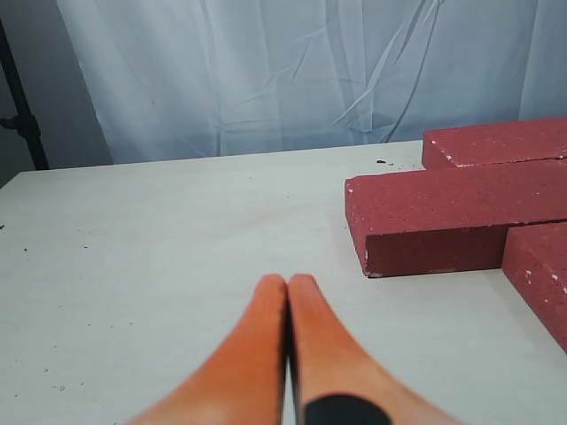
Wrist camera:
Query: Determine whether the spot at (x=325, y=361) is located at a distance greater than 3 cm from the camera.
Result: yes
Query: What depth would a depth sensor at the camera report for the spot at (x=73, y=29)?
Result: ~65.6 cm
Query: Determine whether the spot at (x=410, y=83) is positioned farther from the camera than the spot at (x=38, y=366).
Result: yes
Query: For this image, determine the depth of the spot at (x=250, y=49).
Result: ~67.0 cm
Query: Camera distance of the spot at (x=160, y=43)?
Result: ~66.4 cm
Query: Between the spot at (x=410, y=83) and the spot at (x=160, y=43), how far is it?
Result: ~39.4 cm
Query: Estimate depth: the spot at (x=476, y=360).
Result: ~32.6 cm
Query: Please compute the straight-line distance between the spot at (x=250, y=49) and the spot at (x=476, y=360).
Result: ~52.3 cm
